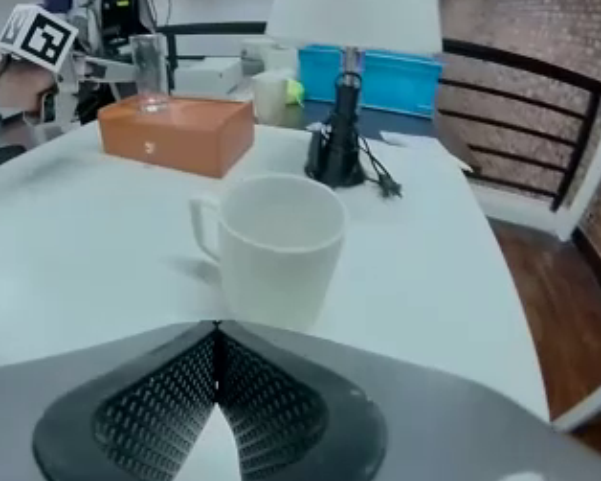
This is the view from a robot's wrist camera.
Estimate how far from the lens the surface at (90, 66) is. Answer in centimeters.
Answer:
Roughly 27.9 cm.
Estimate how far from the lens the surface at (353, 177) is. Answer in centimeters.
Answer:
Roughly 41.8 cm.
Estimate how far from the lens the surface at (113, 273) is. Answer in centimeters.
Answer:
Roughly 24.3 cm.
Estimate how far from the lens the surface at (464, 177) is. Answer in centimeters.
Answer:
Roughly 49.2 cm.
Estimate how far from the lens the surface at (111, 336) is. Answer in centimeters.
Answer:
Roughly 19.9 cm.
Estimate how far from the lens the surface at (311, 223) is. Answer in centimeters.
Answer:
Roughly 23.6 cm.
